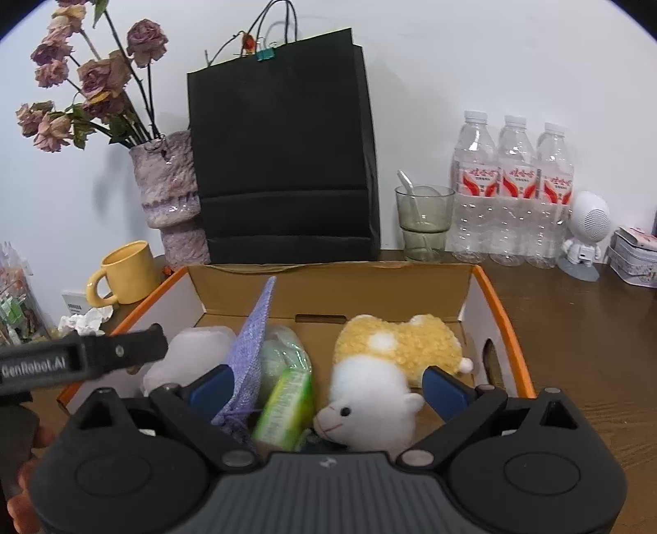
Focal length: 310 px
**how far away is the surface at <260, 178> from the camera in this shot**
377 mm

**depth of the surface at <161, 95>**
431 mm

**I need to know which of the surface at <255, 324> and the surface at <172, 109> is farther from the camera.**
The surface at <172, 109>

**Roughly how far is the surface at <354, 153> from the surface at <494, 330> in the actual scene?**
242 mm

